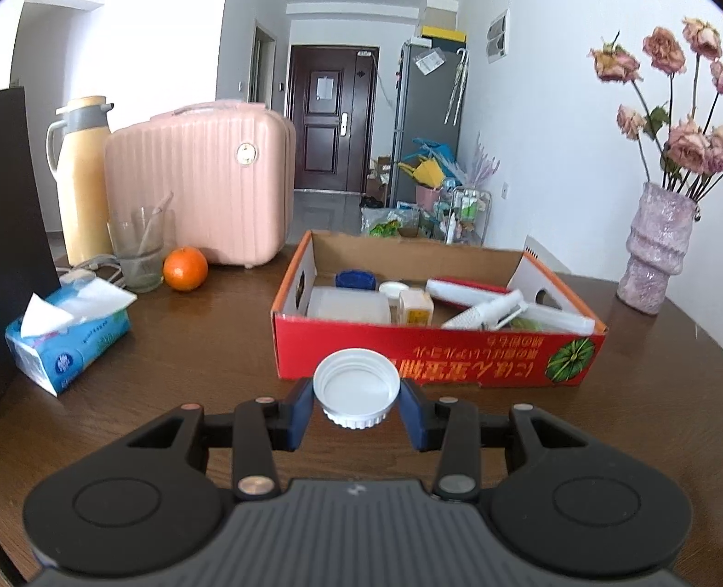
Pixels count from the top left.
Question: Estimate how far from the lens the red cardboard box seen at (x=435, y=358) is.
Options: 1.49 metres | 0.30 metres | 0.51 metres | 0.87 metres
Answer: 0.30 metres

Question: ok so the pink case seen at (x=200, y=179) and the tissue pack seen at (x=67, y=345), which one is further away from the camera in this shot
Options: the pink case | the tissue pack
Answer: the pink case

Question: By how much does the camera's distance to point (x=117, y=59) exceed its distance to the white ribbed plastic lid seen at (x=356, y=386)?
Options: 2.70 metres | 4.09 metres | 6.18 metres | 1.79 metres
Answer: 1.79 metres

Question: What is the depth value of point (x=185, y=69)?
Options: 5.07 metres | 2.07 metres | 1.32 metres | 3.24 metres
Answer: 2.07 metres

Question: What's the straight distance from the cream thermos seen at (x=83, y=179) over to the red cardboard box seen at (x=435, y=358)?
Options: 0.29 metres | 0.63 metres
Answer: 0.63 metres

Question: Find the depth of point (x=302, y=131).
Options: 7.72 metres | 1.43 metres | 2.51 metres | 4.40 metres
Answer: 4.40 metres

Question: Let me know the depth of point (x=357, y=189).
Options: 15.96 metres | 4.76 metres | 10.67 metres | 7.13 metres
Answer: 4.76 metres

Question: Looking at this photo, what's the depth of the cream thermos seen at (x=83, y=179)?
Options: 3.86 metres | 0.43 metres | 1.86 metres | 0.89 metres
Answer: 0.43 metres

